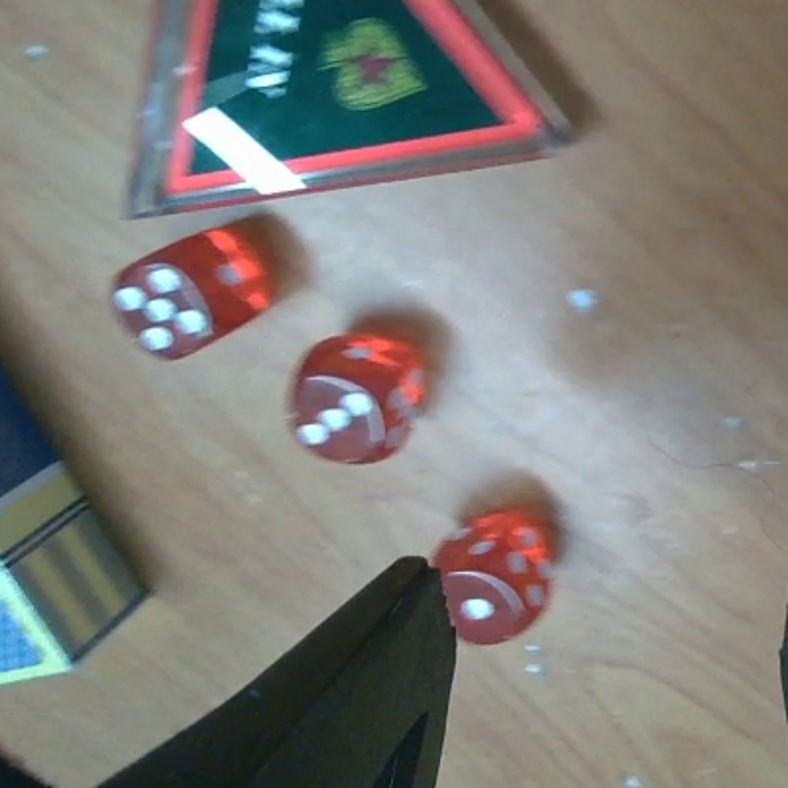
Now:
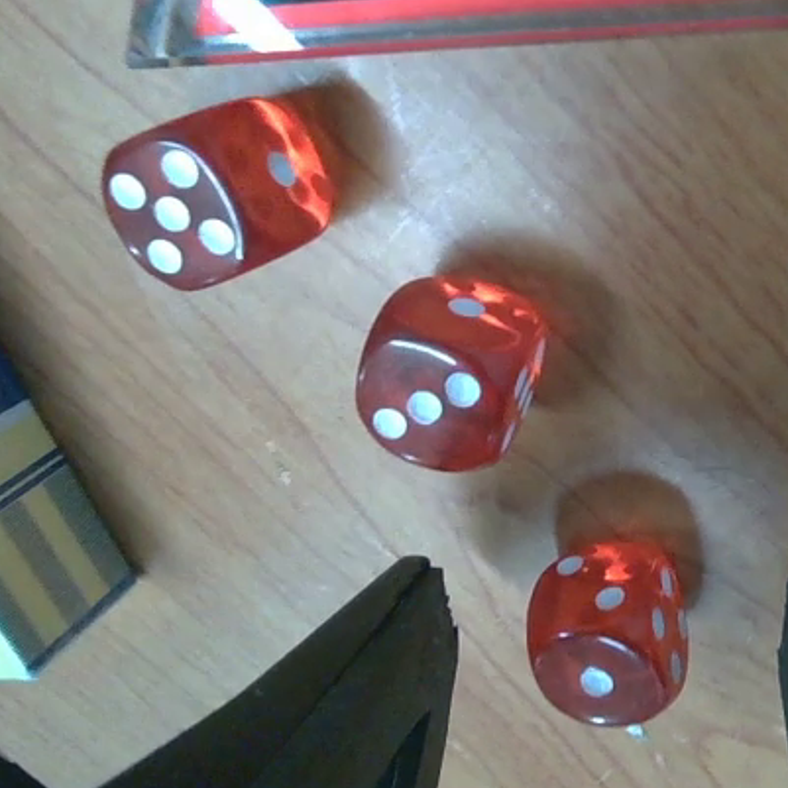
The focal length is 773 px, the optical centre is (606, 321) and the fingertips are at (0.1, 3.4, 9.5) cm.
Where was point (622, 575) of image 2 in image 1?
[495, 534]
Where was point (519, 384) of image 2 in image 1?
[396, 398]
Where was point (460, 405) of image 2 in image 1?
[356, 416]
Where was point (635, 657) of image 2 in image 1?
[501, 586]
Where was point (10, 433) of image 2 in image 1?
[47, 486]
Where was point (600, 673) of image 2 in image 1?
[478, 604]
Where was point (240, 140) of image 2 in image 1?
[202, 258]
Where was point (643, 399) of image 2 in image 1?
[492, 406]
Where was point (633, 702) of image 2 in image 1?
[506, 621]
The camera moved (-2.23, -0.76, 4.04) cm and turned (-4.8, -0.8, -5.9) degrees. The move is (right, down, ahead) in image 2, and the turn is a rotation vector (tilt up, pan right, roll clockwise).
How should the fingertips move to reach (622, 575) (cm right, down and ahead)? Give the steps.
In image 1: (495, 534)
Lens distortion: small
Without the rotation = (495, 534) rotated by (4.8, 0.8, 5.9) degrees = (490, 454)
Shift in x = 490 - 622 = -132 px
Pixels from centre = 490 - 606 = -116 px
Depth = (focal length · move right - pixels from centre · move ahead) / shift = (773 · (-2.23) - (-116) · 4.04) / (-132) = (-1723.79 - (-468.64)) / (-132) = -1255.15 / (-132) = 9.5 cm
Right of the camera = (x - centre x) · depth / focal length = (622 - 606) · 9.5 / 773 = 0.2 cm
Down from the camera = (y - centre y) · depth / focal length = (575 - 321) · 9.5 / 773 = 3.1 cm
Offset = (right, down, depth) - fingertips = (0.2, 3.1, 9.5) - (0.1, 3.4, 9.5) = (0.1, -0.3, 0.0) cm
Between the fingers? yes
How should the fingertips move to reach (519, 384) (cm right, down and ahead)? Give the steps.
In image 1: (396, 398)
Lens distortion: small
Without the rotation = (396, 398) rotated by (4.8, 0.8, 5.9) degrees = (405, 312)
Shift in x = 405 - 519 = -114 px
Pixels from centre = 405 - 606 = -201 px
Depth = (focal length · move right - pixels from centre · move ahead) / shift = (773 · (-2.23) - (-201) · 4.04) / (-114) = (-1723.79 - (-812.04)) / (-114) = -911.75 / (-114) = 8.0 cm
Right of the camera = (x - centre x) · depth / focal length = (519 - 606) · 8.0 / 773 = -0.9 cm
Down from the camera = (y - centre y) · depth / focal length = (384 - 321) · 8.0 / 773 = 0.7 cm
Offset = (right, down, depth) - fingertips = (-0.9, 0.7, 8.0) - (0.1, 3.4, 9.5) = (-1.0, -2.7, -1.5) cm
Between the fingers? no
